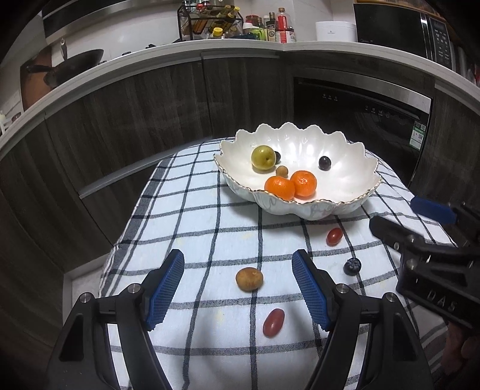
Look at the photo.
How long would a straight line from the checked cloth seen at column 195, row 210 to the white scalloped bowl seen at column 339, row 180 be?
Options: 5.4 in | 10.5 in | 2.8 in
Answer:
10.5 in
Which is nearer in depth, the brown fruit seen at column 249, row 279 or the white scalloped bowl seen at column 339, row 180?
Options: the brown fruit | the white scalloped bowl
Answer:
the brown fruit
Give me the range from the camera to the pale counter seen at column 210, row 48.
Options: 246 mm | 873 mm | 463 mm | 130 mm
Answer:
463 mm
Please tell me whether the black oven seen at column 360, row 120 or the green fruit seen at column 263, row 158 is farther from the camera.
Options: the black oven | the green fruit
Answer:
the black oven
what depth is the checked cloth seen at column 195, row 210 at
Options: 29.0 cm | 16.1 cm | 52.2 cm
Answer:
29.0 cm
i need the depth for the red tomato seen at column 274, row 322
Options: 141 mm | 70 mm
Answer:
141 mm
